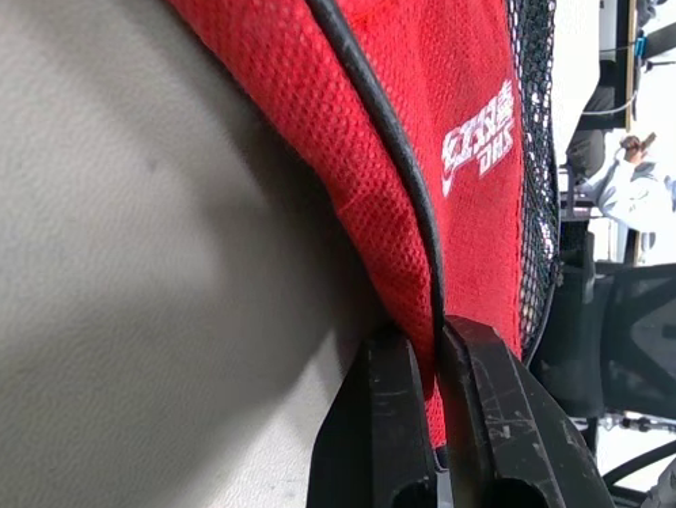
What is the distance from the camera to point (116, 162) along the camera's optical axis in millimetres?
66

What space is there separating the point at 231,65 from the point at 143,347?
0.038 metres

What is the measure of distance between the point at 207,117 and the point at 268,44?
0.053 feet

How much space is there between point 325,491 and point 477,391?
0.023 metres

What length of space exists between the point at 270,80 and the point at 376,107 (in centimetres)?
1.3

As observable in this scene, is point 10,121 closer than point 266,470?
Yes

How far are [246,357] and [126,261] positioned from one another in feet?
0.087

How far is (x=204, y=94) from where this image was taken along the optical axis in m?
0.072

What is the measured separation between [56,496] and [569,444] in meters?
0.062

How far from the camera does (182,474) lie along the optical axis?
80 mm

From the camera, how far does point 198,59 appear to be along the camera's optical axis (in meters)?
0.071

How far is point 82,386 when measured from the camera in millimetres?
66

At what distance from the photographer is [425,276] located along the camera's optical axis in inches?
3.20

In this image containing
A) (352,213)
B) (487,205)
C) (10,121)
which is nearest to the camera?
(10,121)

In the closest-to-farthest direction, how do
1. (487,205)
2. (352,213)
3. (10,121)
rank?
(10,121) < (352,213) < (487,205)

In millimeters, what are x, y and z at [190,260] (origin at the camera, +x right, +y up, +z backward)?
(-20, -1, -76)

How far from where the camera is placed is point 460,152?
0.129 m

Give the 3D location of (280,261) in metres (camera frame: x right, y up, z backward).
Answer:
(-0.009, -0.001, -0.088)

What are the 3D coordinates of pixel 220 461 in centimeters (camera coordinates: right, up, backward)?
(-1.9, -3.3, -8.6)

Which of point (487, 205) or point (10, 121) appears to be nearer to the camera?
point (10, 121)

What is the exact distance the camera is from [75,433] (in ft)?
0.216

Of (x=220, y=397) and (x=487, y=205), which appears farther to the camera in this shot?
(x=487, y=205)

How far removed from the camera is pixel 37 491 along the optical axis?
0.063 meters
